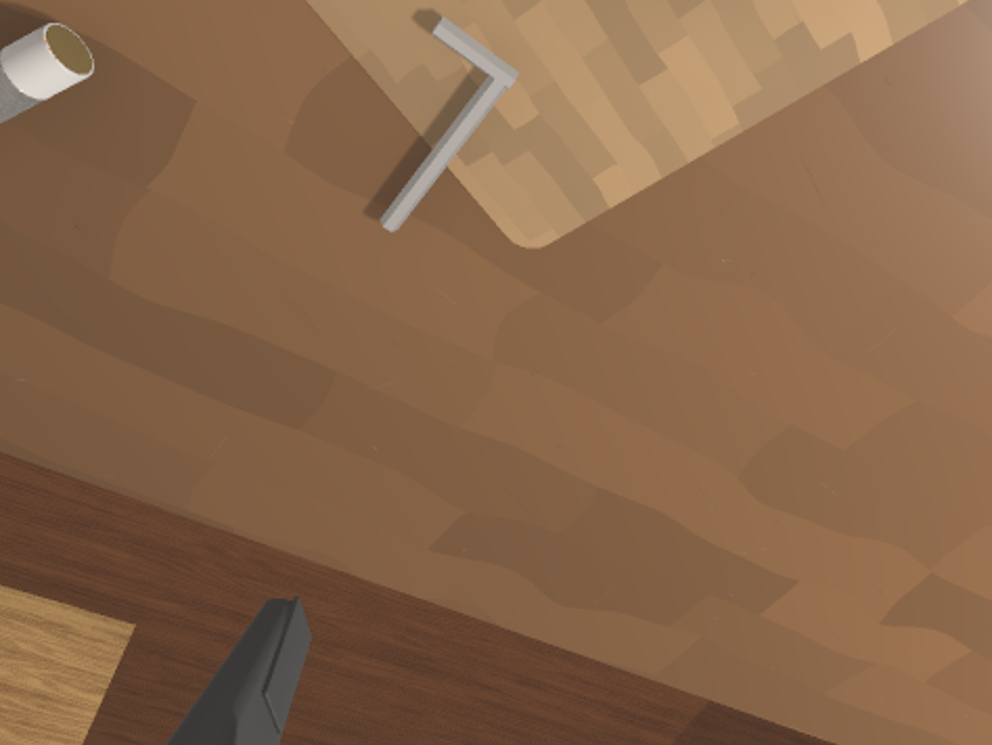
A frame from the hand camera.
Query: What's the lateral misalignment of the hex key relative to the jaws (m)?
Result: Left by 0.059 meters
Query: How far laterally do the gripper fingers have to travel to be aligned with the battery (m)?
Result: Left by 0.194 meters
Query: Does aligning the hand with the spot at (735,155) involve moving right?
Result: Yes
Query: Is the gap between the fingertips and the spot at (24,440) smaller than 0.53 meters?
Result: Yes
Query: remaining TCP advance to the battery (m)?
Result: 0.192 meters
